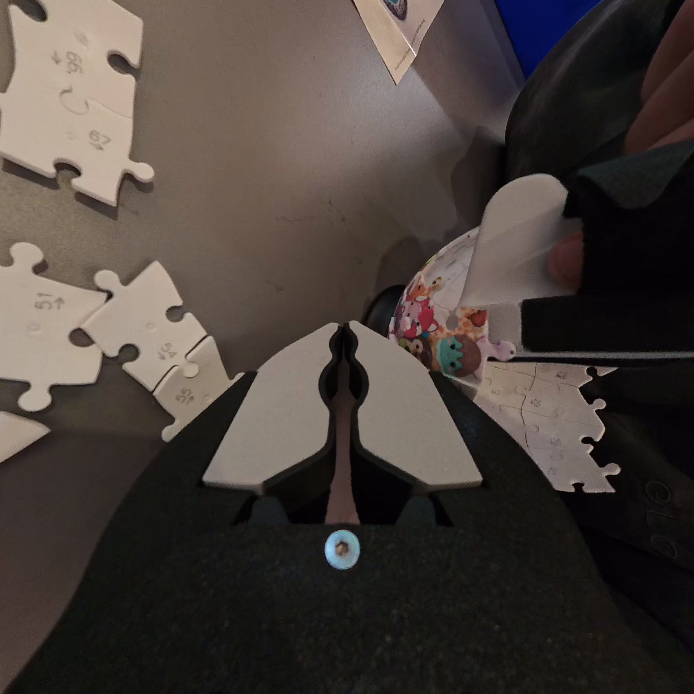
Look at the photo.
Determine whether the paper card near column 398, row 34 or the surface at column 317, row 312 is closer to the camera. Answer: the surface at column 317, row 312
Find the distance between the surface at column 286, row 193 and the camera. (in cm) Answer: 13 centimetres
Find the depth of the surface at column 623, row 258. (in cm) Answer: 6 centimetres
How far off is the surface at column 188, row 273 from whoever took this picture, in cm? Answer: 10 centimetres
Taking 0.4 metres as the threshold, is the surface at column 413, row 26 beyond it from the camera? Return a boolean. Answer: false
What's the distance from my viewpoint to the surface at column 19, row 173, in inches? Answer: 3 inches
